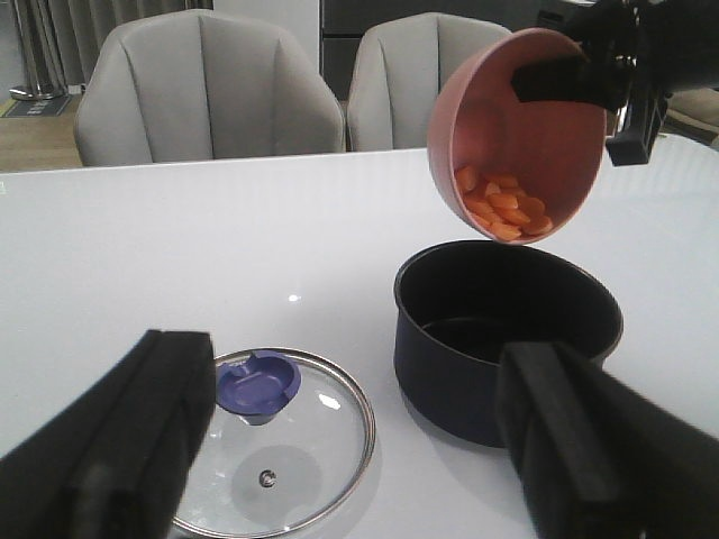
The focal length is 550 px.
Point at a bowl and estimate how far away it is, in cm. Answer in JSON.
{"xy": [495, 145], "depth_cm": 41.7}
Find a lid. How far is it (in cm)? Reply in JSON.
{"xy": [278, 465], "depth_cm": 39.8}
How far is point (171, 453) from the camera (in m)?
0.084
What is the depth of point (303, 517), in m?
0.367
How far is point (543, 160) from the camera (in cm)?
40.9
